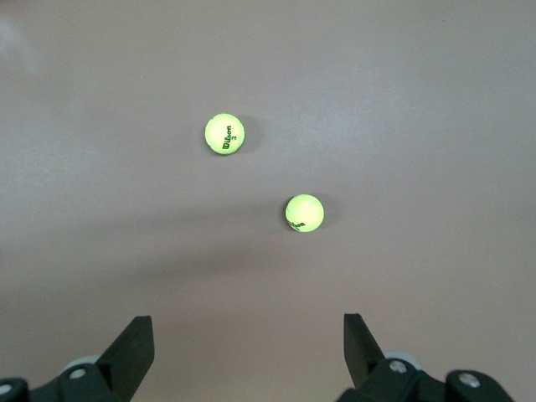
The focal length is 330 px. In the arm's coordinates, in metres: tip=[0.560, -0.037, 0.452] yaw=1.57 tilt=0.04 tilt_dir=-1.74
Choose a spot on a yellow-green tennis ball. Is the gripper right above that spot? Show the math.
Yellow-green tennis ball: at (224, 130)
Where the gripper would land: (271, 207)
Error right in the image ≈ -0.075 m
Error up in the image ≈ 0.138 m
Image right, in the arm's axes = (cos(yaw), sin(yaw)) = (cos(1.57), sin(1.57)) = (0.001, 1.000)
Image up, in the arm's axes = (-sin(yaw), cos(yaw)) = (-1.000, 0.001)
Move = error right · image right + error up · image up = -0.075 · (0.001, 1.000) + 0.138 · (-1.000, 0.001) = (-0.138, -0.075) m
Goal = tip + move = (0.560, -0.037) + (-0.138, -0.075) = (0.422, -0.112) m
Distance to move = √((-0.138)² + (-0.075)²) = 0.157 m
Lined up (within 0.02 m)? 0.157 ≥ 0.02, so no
